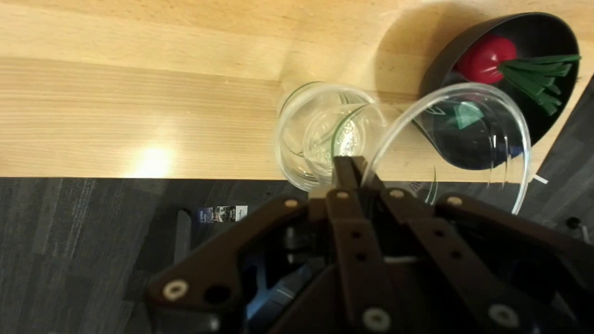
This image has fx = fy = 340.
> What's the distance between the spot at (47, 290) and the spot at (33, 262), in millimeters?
141 millimeters.
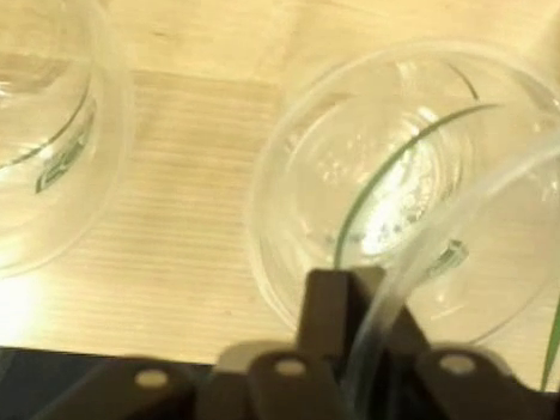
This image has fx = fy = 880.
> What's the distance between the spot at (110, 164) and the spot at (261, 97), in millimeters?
63 millimeters.
